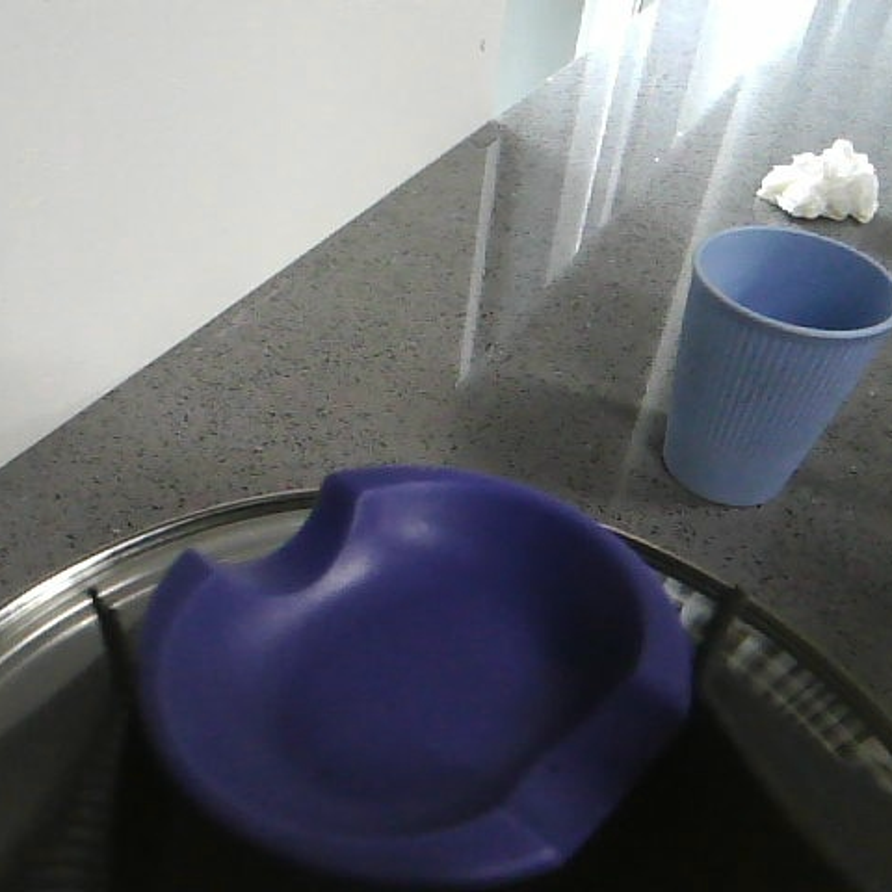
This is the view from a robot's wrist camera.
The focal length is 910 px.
Physically, the pale blue ribbed cup is about 0.121m in length.
The true width of the pale blue ribbed cup is 0.072m.
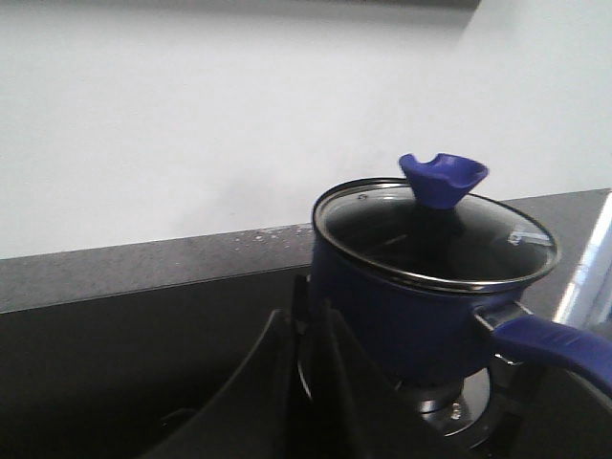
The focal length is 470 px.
The true width of the blue lid knob is 0.045m.
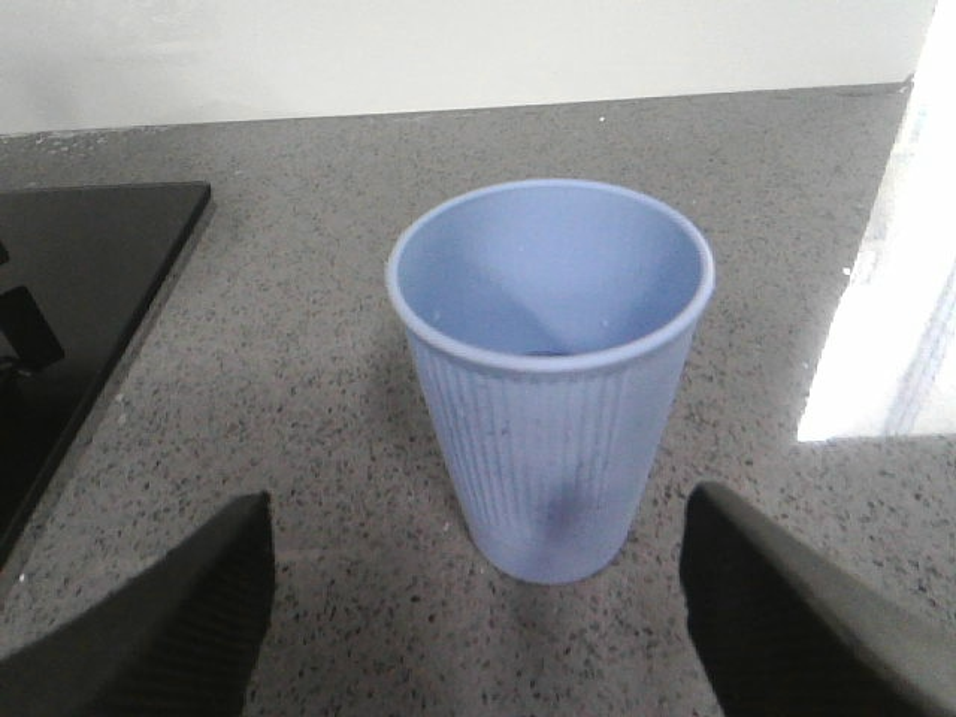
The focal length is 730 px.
The true width of the pale blue ribbed paper cup is 0.071m.
